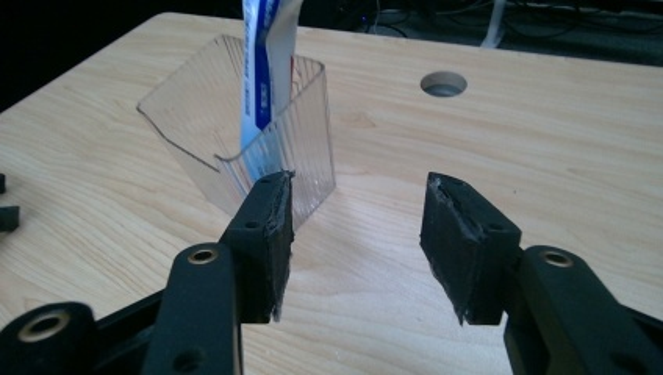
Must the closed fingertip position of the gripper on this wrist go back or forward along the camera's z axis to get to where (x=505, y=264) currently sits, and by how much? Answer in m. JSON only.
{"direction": "back", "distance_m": 0.039}

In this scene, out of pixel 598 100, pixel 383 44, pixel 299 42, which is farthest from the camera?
pixel 299 42

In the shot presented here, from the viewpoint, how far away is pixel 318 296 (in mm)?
241

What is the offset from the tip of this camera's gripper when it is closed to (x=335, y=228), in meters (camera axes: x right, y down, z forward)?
(-0.005, 0.027, 0.162)

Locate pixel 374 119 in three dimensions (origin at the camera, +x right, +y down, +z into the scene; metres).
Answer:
(0.045, -0.070, 0.352)

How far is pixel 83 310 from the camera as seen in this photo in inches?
2.25

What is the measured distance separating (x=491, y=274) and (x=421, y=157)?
24.5 centimetres

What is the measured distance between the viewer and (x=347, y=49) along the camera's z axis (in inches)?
17.71

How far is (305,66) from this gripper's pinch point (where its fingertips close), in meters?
0.146

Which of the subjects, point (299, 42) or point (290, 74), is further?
point (299, 42)

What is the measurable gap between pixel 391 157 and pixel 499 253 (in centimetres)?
24.7

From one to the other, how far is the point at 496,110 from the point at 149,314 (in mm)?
352

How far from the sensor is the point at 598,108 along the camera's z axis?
319mm

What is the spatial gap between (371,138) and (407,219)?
101 mm

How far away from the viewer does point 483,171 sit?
0.952 feet

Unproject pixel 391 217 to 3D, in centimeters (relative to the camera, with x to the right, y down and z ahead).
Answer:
(4.9, 2.5, 27.4)

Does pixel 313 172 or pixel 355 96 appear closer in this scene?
pixel 313 172

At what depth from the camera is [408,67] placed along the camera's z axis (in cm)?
40.3

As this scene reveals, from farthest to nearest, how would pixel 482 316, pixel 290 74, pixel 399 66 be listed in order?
1. pixel 399 66
2. pixel 290 74
3. pixel 482 316

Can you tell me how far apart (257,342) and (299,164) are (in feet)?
0.405

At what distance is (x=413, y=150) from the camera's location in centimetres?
31.6

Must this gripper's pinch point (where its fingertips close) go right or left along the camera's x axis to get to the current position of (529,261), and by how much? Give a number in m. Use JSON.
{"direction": "right", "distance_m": 0.030}

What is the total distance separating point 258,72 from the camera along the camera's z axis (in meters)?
0.198

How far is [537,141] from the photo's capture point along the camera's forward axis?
0.303m

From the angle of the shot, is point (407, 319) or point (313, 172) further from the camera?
point (313, 172)

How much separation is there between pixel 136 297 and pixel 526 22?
6.434 feet

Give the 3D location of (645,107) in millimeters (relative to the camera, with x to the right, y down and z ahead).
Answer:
(290, -74, 312)
